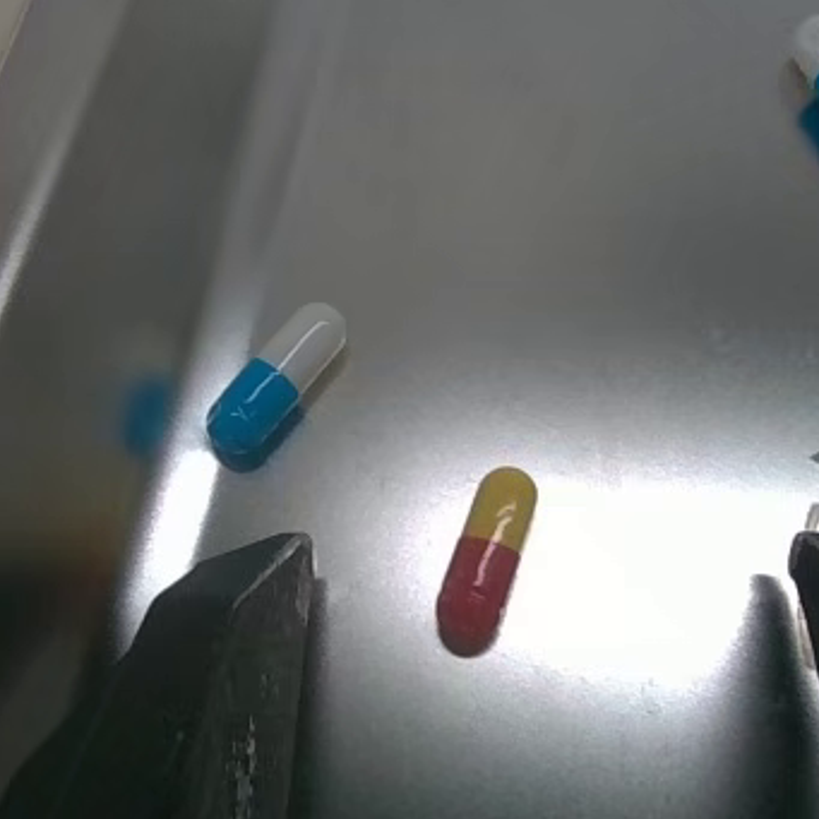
wondering how long the red-yellow capsule near (486, 556) is
Tell me briefly.
It comes to about 23 millimeters.
Camera distance of the blue-white capsule near (275, 380)? Tell me briefly.
Close to 115 millimeters.
